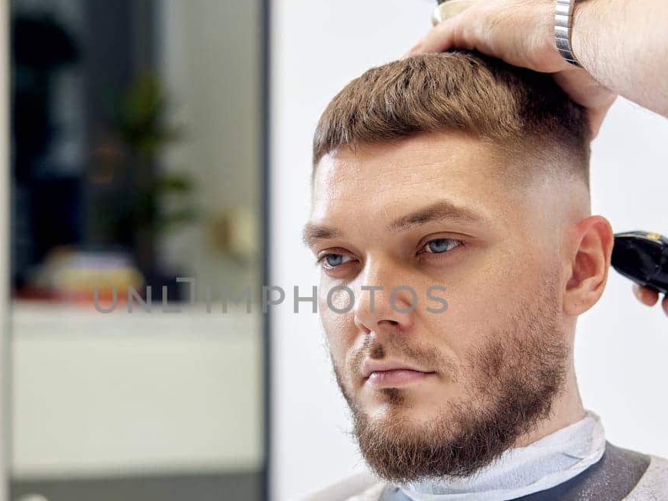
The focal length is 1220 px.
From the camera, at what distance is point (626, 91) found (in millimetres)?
1050

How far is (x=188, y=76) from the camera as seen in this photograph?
275 centimetres

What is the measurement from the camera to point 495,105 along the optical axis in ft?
4.16

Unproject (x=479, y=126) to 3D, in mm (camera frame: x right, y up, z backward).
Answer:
(148, 126, -1257)

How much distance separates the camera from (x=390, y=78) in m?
1.31

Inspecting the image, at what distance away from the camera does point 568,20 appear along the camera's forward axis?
111 cm

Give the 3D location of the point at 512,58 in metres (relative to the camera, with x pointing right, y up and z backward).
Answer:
(0.18, 0.19, -1.26)

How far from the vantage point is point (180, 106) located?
277 cm

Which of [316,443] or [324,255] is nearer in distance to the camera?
[324,255]

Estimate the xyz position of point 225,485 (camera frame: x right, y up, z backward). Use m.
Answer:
(-0.24, -0.52, -2.67)

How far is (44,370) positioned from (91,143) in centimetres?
61

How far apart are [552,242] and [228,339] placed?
4.84 ft

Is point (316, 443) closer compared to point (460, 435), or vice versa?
point (460, 435)

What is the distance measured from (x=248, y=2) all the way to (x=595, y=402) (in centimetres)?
132

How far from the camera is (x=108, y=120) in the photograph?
9.68 ft

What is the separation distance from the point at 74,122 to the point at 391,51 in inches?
42.8

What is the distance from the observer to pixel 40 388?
3.12 metres

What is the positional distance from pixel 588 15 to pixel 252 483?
5.68 feet

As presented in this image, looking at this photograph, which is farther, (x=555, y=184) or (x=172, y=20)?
(x=172, y=20)

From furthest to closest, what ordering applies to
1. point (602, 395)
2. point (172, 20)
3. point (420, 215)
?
point (172, 20) → point (602, 395) → point (420, 215)

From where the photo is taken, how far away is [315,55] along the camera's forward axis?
2481 mm

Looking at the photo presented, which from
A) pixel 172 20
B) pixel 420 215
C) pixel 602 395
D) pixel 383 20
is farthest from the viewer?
pixel 172 20

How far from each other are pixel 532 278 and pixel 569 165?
142mm
